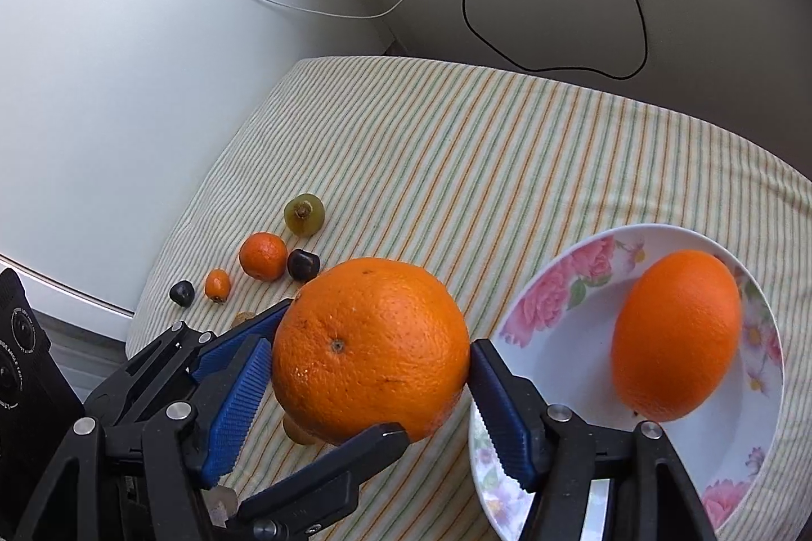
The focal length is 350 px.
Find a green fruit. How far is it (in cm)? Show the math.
Pixel: (304, 213)
Edges: (287, 227), (322, 203)
Span in the image = sqrt((322 - 287)^2 + (227 - 203)^2) = 42 px
True span: about 3.3 cm
Distance = focal length * true span / span in the image = 350 * 3.3 / 42 = 27.5 cm
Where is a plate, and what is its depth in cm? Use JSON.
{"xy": [553, 336], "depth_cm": 14.9}
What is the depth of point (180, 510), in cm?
4.3
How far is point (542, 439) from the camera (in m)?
0.065
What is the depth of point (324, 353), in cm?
10.3
